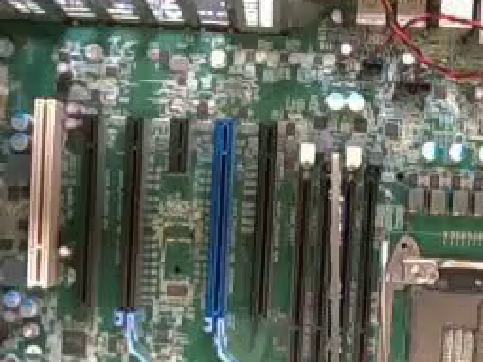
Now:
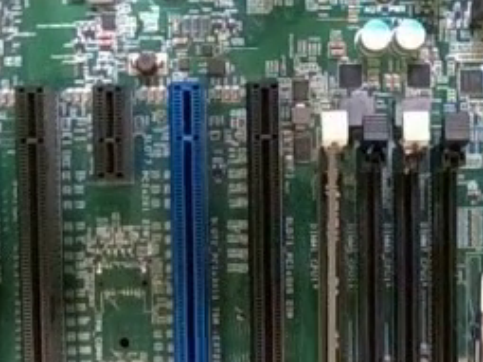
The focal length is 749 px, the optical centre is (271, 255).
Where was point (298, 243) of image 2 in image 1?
[283, 218]
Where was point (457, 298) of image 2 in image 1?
[373, 257]
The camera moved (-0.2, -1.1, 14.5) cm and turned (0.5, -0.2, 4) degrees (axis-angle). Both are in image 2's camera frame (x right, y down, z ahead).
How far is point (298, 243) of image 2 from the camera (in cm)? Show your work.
In image 1: (283, 218)
Lens distortion: small
Corrected for the turn = (283, 218) rotated by (-0.5, 0.2, -4) degrees = (283, 224)
Parallax in y = 224 - 243 = -19 px
Pixels from centre = 224 - 255 = -31 px
Depth = (focal length * move down - pixels from centre * move ahead) / parallax = (749 * (-1.1) - (-31) * 14.5) / (-19) = (-823.9 - (-449.5)) / (-19) = -374.4 / (-19) = 19.7 cm
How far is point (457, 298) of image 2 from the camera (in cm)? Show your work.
In image 1: (373, 257)
Lens distortion: small
Corrected for the turn = (373, 257) rotated by (-0.5, 0.2, -4) degrees = (376, 256)
Parallax in x = 376 - 457 = -81 px
Pixels from centre = 376 - 271 = 105 px
Depth = (focal length * move right - pixels from centre * move ahead) / parallax = (749 * (-0.2) - 105 * 14.5) / (-81) = (-149.8 - 1522.5) / (-81) = -1672.3 / (-81) = 20.6 cm
